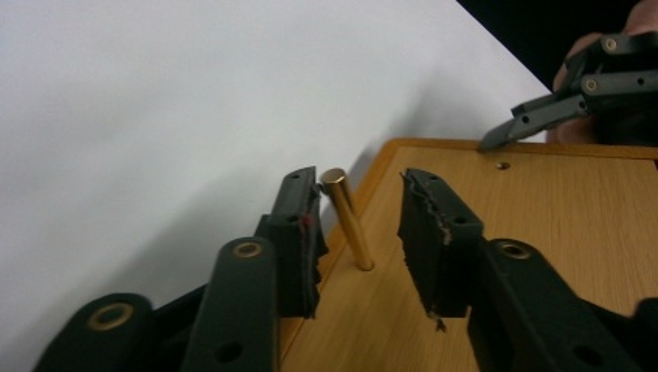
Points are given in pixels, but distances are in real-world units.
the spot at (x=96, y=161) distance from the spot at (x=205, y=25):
9 cm
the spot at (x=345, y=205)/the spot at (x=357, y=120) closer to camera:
The spot at (x=345, y=205)
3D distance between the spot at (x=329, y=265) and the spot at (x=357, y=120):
10 cm
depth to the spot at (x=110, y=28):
14 cm
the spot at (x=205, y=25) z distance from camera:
17 cm
